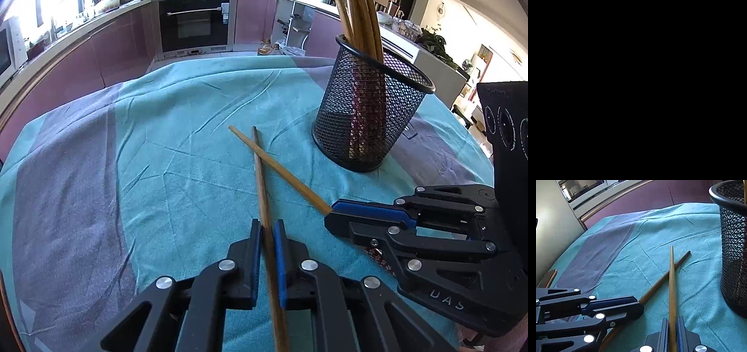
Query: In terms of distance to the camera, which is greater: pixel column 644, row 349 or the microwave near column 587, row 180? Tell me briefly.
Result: The microwave near column 587, row 180 is deeper.
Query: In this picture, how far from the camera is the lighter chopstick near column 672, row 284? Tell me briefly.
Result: That's 14.6 cm.
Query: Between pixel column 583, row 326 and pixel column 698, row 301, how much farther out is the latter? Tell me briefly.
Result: About 3.2 cm further away.
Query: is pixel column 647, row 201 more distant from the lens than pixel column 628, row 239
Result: yep
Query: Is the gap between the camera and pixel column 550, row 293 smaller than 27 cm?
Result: yep
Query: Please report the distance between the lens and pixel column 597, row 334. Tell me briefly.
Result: Its depth is about 9.9 cm.
